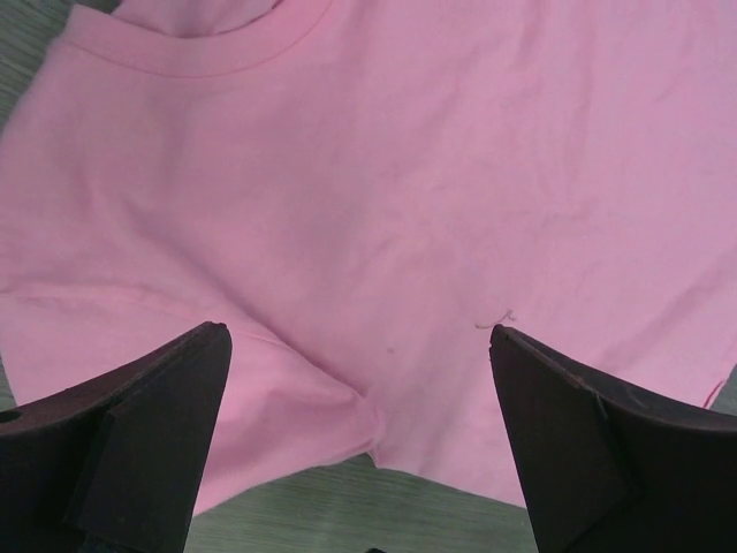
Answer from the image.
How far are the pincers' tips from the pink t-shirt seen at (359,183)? around 136 millimetres
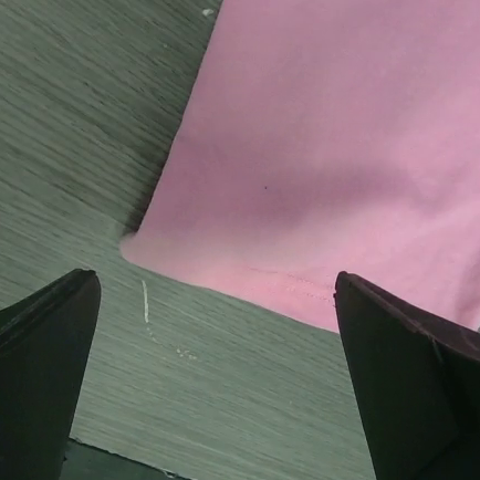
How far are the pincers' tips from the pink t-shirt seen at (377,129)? around 92 millimetres
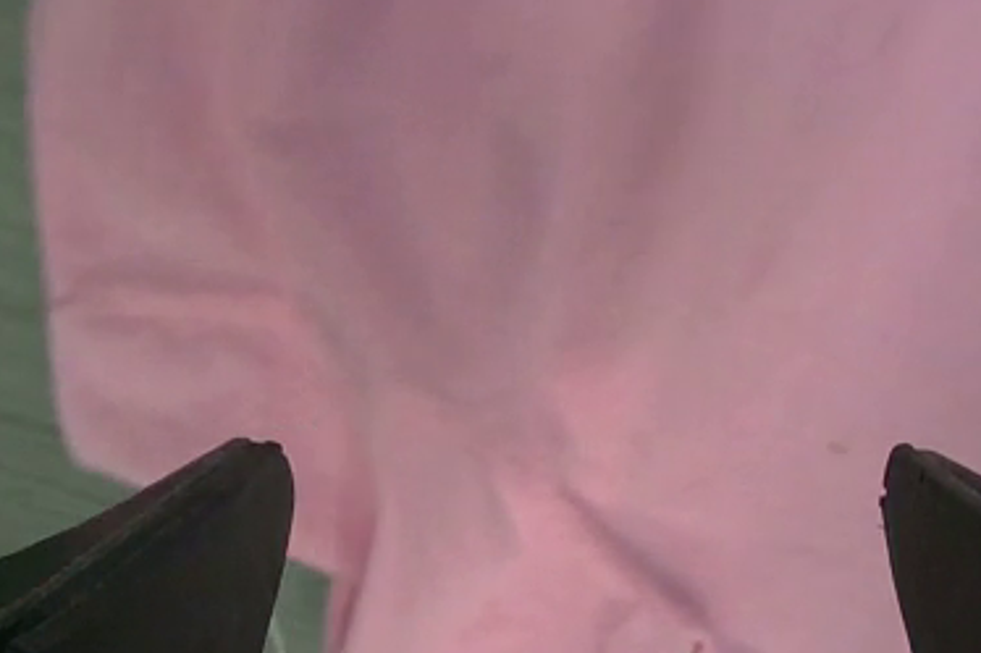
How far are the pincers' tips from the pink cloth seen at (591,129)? around 119 millimetres
